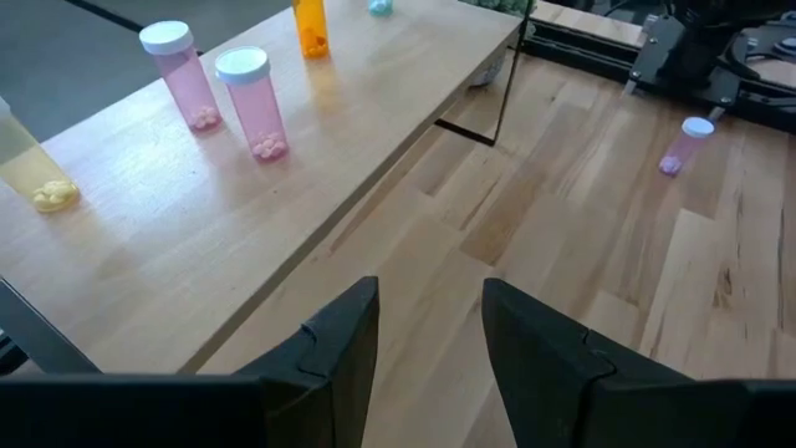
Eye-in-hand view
Which is nearer the left edge of the frame, the yellow bottle at x=31, y=173 or the pink white-capped bottle at x=698, y=128?
the yellow bottle
Tapping the pink white-capped bottle at x=698, y=128 on its right side as the camera sees it: will that move the pink white-capped bottle at x=698, y=128 away from the yellow bottle at x=31, y=173?
no
If a second camera were placed far out along the first camera's view direction, facing back at it, which object would it see as closer, the yellow bottle at x=31, y=173 or the pink white-capped bottle at x=698, y=128?
the pink white-capped bottle
